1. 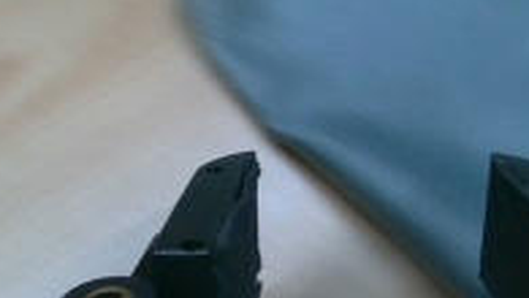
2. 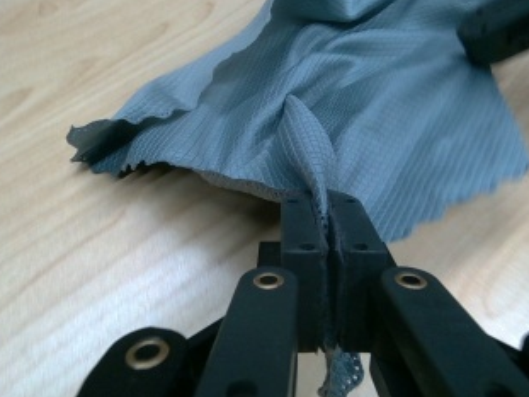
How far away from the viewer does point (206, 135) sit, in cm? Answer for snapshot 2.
17.1 centimeters
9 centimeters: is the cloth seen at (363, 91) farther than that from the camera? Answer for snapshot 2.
yep
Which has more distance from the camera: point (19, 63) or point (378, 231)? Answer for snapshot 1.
point (19, 63)
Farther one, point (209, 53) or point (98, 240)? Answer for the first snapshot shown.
point (209, 53)
